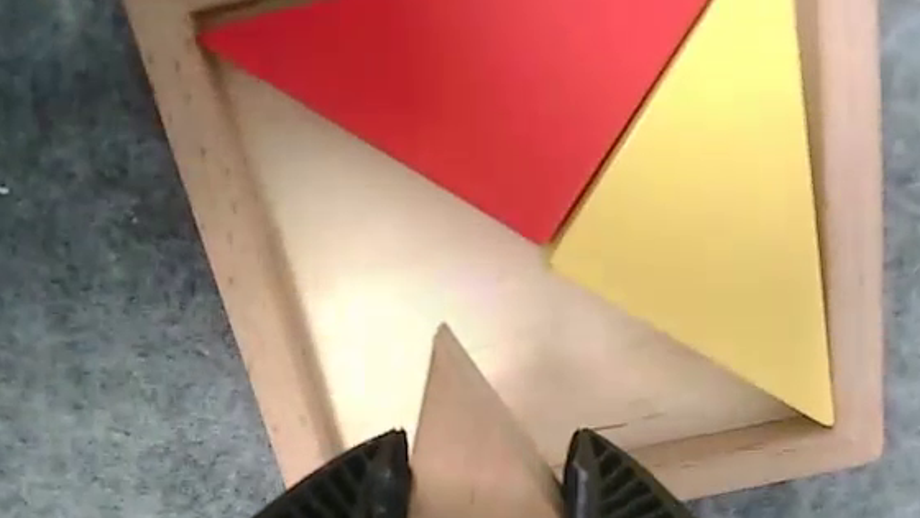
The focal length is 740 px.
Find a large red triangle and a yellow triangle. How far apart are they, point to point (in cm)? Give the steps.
Large red triangle: at (496, 69), depth ≈ 13.0 cm
Yellow triangle: at (694, 226), depth ≈ 14.0 cm
Gap across the image ≈ 4.6 cm
Depth gap = 14.0 - 13.0 = 1.0 cm
Straight-line distance = √(gap across the image² + depth gap²) = √(4.6² + 1.0²) = 4.7 cm
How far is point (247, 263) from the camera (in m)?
0.14
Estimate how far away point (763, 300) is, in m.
0.15
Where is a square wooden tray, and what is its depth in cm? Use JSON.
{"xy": [342, 257], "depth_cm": 14.4}
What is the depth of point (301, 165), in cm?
13.7
